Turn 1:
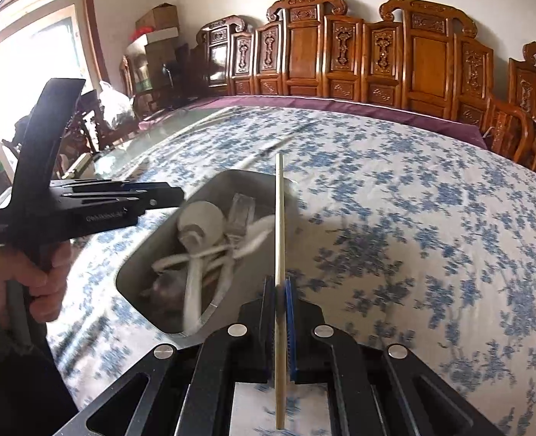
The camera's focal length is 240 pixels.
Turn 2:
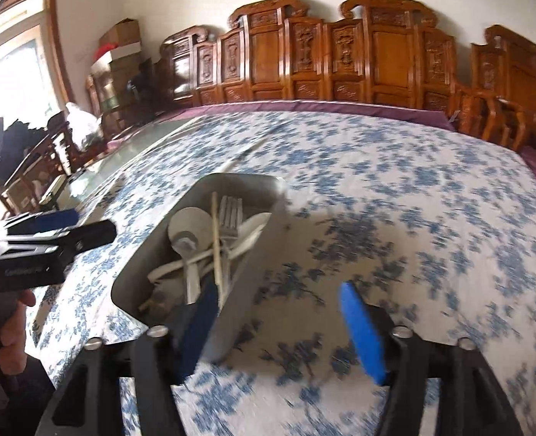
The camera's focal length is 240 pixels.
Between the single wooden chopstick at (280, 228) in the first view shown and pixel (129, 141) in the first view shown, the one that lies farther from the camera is pixel (129, 141) in the first view shown.
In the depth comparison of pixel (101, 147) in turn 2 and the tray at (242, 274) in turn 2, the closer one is the tray at (242, 274) in turn 2.
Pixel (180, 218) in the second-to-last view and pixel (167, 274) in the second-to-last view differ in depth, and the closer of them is pixel (167, 274) in the second-to-last view.
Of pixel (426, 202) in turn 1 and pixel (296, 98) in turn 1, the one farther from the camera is pixel (296, 98) in turn 1.
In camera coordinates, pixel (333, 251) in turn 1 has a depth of 10 inches.
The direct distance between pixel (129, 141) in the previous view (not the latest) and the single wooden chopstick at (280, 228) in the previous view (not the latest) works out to 34 inches.
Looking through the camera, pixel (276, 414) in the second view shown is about 5 inches away.
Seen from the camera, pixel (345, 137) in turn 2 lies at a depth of 18 inches.
